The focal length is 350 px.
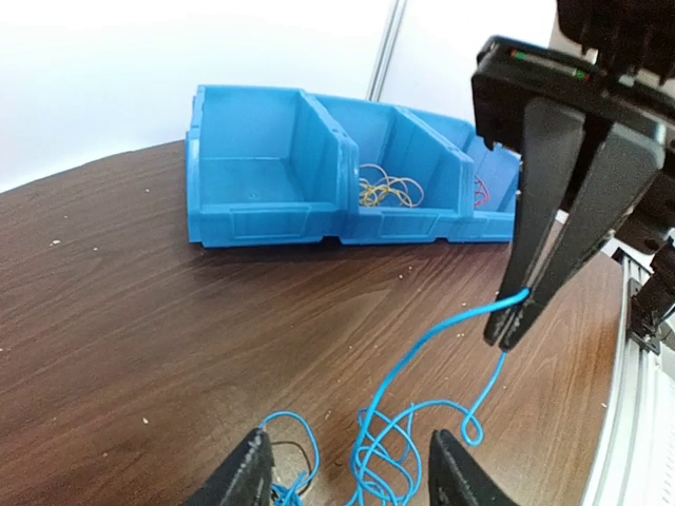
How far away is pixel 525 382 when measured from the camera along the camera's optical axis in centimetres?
29.9

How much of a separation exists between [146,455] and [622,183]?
0.903 feet

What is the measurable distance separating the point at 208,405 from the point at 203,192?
10.91 inches

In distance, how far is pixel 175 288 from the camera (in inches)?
11.62

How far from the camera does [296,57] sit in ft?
2.092

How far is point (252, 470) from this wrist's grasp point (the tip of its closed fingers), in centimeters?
3.1

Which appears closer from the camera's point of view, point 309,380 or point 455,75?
point 309,380

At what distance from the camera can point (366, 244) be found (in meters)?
0.408

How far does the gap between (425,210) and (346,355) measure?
19.2 cm

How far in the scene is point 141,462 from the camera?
0.177 m

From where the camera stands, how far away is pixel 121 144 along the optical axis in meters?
0.479

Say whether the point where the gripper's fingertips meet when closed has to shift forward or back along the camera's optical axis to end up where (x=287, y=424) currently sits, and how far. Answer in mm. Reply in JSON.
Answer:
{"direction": "forward", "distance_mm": 134}

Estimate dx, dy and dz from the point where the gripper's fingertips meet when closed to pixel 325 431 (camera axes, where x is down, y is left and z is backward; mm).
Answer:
(65, 16, -136)

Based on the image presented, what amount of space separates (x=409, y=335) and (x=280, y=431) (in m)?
0.148

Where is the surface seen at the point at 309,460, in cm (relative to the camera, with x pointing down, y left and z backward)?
(13.1, 2.4, -21.0)

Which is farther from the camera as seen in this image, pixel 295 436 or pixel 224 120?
pixel 224 120

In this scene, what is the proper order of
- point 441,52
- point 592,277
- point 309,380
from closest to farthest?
point 309,380, point 592,277, point 441,52

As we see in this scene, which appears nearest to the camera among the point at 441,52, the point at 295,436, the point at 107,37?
the point at 295,436

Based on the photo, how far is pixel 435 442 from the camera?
88 mm

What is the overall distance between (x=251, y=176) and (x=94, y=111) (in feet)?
0.915

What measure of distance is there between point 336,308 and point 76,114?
47.3 centimetres

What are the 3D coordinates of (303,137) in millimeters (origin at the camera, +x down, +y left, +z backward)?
(-163, 56, -439)

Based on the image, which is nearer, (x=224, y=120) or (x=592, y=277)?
(x=224, y=120)

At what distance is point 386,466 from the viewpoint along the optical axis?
217 millimetres

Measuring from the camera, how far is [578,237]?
87 mm

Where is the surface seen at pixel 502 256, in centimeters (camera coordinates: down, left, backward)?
(-0.9, -21.8, -46.3)

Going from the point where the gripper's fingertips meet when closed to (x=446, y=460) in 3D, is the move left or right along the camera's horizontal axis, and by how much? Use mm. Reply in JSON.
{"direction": "right", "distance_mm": 23}
